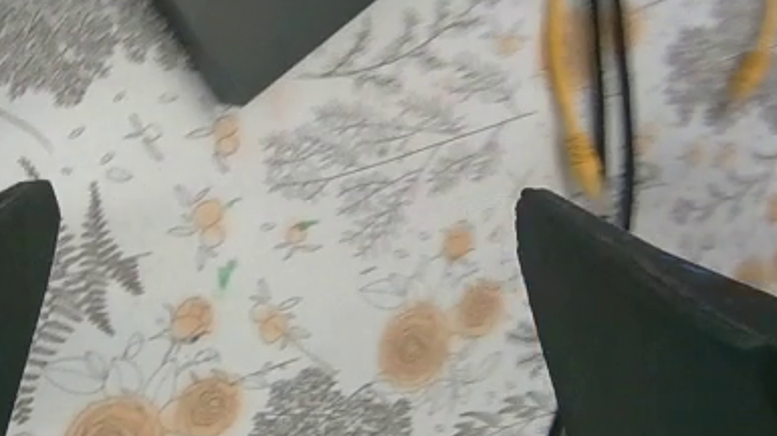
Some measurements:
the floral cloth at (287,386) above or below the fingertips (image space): below
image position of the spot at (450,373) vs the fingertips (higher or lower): lower
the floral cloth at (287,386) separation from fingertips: 22.5 cm
